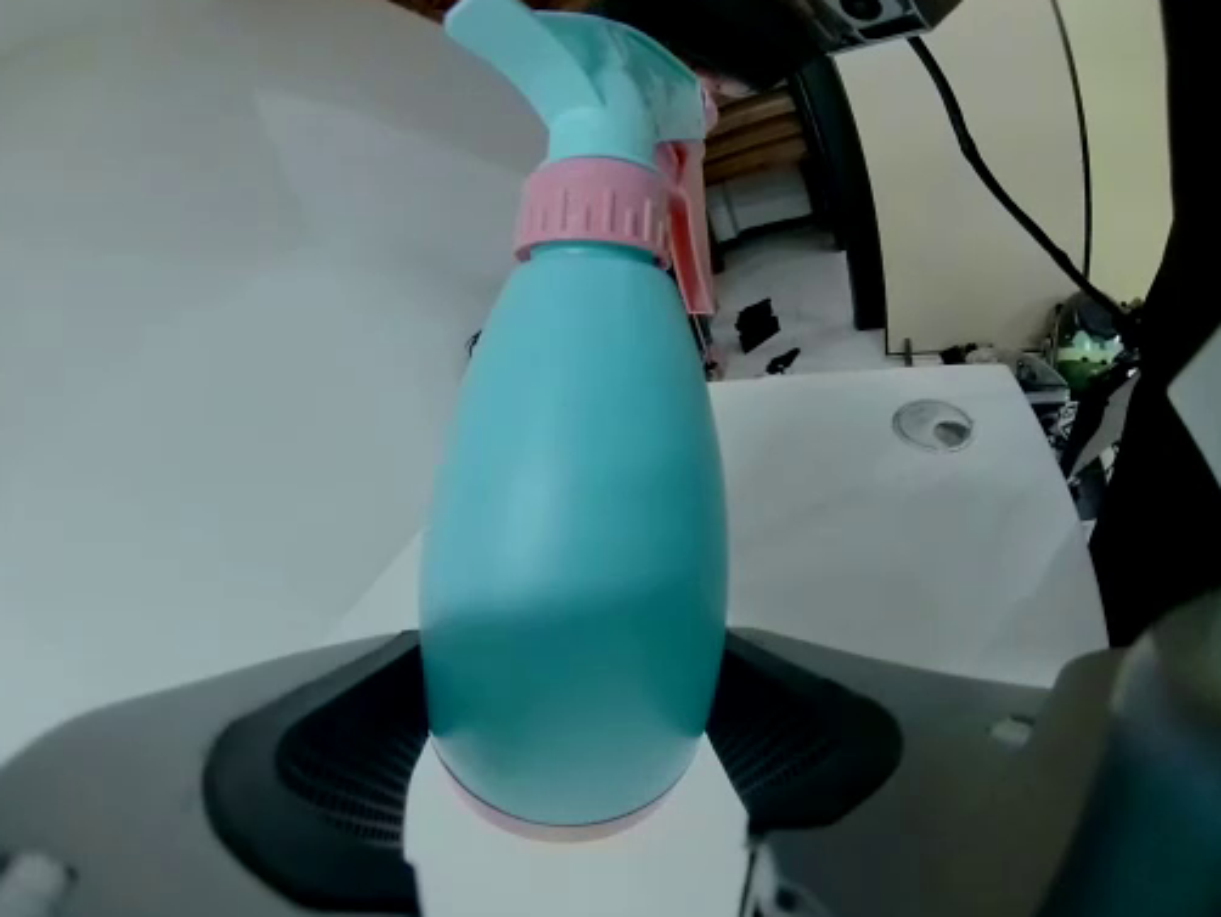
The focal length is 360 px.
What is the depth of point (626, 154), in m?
0.060
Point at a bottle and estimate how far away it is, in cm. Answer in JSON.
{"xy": [572, 597], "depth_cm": 5.5}
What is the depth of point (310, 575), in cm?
86.6
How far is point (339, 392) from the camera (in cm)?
93.3
